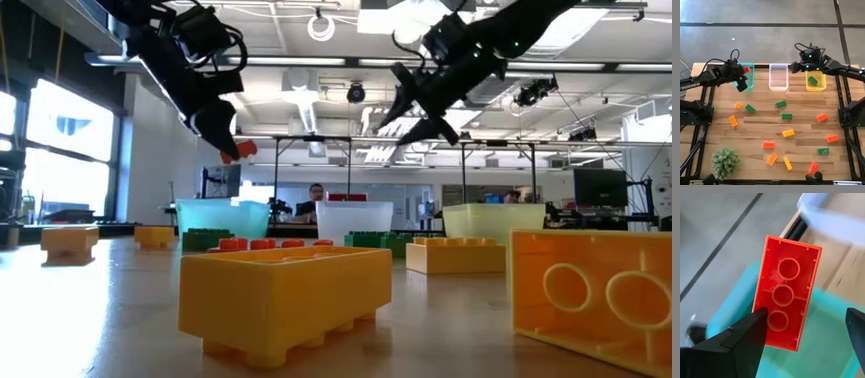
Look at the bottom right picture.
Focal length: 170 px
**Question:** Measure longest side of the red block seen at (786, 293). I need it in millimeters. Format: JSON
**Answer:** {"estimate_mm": 69}

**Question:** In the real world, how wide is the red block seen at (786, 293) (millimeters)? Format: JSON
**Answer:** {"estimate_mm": 35}

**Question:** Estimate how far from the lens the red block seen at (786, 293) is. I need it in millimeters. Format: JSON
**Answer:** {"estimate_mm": 107}

